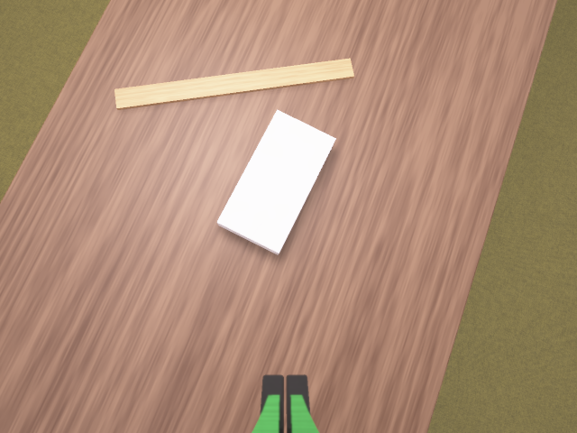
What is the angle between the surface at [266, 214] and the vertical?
90 degrees
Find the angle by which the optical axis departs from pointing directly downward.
11 degrees
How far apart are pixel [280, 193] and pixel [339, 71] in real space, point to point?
0.171 m
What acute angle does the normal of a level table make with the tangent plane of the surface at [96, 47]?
90 degrees
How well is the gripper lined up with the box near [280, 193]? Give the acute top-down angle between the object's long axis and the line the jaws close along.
63 degrees
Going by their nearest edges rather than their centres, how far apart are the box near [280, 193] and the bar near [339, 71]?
0.036 m
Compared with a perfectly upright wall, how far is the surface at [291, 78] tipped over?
90 degrees
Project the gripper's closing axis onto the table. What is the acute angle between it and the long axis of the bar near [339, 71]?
10 degrees
